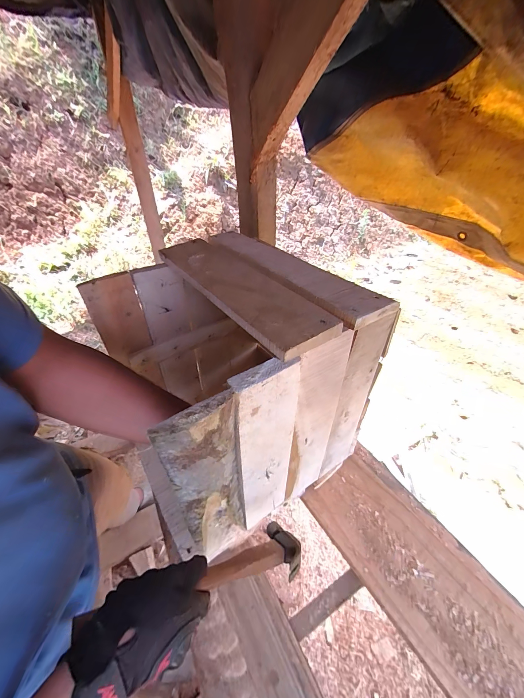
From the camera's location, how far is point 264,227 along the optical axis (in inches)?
31.71

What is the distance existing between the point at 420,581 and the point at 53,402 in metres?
0.657

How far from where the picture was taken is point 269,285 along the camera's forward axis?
41.0 centimetres

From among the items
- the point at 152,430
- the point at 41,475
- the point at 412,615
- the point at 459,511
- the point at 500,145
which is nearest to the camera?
the point at 152,430

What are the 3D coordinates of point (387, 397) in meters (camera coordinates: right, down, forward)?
(1.032, 0.396, 2.310)

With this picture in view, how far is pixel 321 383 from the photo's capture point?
1.274ft

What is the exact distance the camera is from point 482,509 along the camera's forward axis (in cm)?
180.0

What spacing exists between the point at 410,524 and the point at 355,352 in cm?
40.7

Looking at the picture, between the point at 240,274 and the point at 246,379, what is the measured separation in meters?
0.211

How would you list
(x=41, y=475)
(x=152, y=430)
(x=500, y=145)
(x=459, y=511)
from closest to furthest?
(x=152, y=430) < (x=41, y=475) < (x=500, y=145) < (x=459, y=511)

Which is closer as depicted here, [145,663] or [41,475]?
[145,663]

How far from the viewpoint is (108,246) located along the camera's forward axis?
2.425 meters

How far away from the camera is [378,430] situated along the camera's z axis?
7.252 ft

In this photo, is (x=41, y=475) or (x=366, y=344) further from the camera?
(x=366, y=344)

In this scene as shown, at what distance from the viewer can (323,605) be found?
51.4cm

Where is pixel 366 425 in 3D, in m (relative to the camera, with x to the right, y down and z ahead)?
(0.840, 0.617, 2.265)

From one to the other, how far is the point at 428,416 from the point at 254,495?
2.130 meters

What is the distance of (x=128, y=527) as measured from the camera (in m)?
1.121

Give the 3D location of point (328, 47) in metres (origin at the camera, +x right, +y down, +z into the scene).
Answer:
(0.109, -0.497, 0.464)

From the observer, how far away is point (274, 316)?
0.352 m

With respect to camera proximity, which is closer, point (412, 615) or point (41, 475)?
point (41, 475)

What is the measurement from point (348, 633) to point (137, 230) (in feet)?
9.729

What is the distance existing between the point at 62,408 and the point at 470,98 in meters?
0.978
